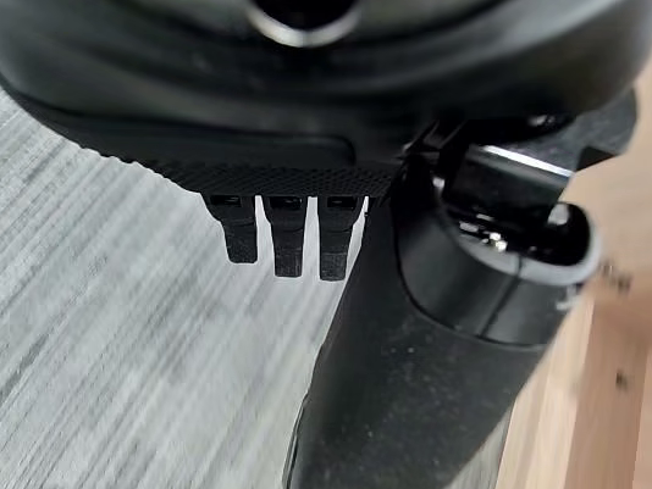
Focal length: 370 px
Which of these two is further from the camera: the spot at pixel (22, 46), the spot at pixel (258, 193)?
The spot at pixel (258, 193)
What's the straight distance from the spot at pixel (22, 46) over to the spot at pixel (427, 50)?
2.0in
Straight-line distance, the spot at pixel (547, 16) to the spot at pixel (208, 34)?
1.6in
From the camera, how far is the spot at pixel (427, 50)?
1.9in
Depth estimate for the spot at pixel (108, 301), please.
20.5in
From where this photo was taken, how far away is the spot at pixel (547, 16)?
1.7in
